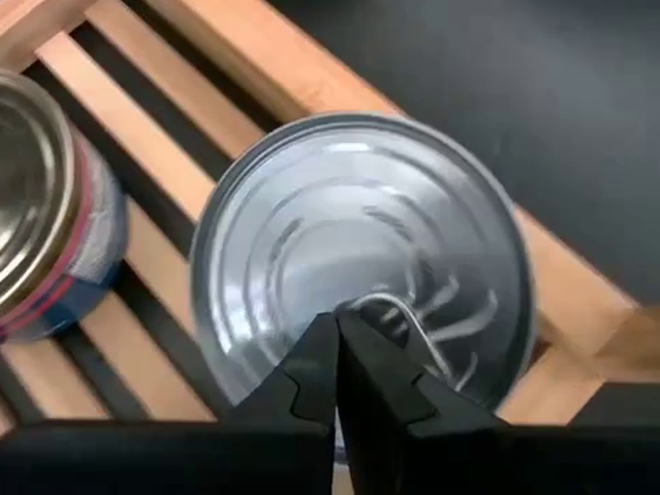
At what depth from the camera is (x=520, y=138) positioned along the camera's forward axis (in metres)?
0.168

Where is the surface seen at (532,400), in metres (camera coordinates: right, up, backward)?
(0.059, -0.045, -0.133)

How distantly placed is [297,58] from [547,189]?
0.099 m

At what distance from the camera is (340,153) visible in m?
0.121

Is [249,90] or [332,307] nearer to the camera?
[332,307]

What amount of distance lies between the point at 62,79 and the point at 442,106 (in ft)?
0.505

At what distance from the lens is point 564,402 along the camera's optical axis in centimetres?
13.3

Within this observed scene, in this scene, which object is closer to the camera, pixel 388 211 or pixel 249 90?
pixel 388 211

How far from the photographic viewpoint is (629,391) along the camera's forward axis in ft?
0.473

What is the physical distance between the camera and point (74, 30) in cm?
18.6

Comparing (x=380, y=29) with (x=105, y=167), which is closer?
(x=105, y=167)

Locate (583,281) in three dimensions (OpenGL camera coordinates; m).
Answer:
(0.074, -0.010, -0.136)

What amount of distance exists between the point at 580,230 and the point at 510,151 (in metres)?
0.036

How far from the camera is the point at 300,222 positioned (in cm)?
12.1

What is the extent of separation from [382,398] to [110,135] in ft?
0.511

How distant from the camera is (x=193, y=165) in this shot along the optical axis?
164mm

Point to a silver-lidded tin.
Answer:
(363, 248)

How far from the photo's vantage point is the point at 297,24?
18.5 centimetres
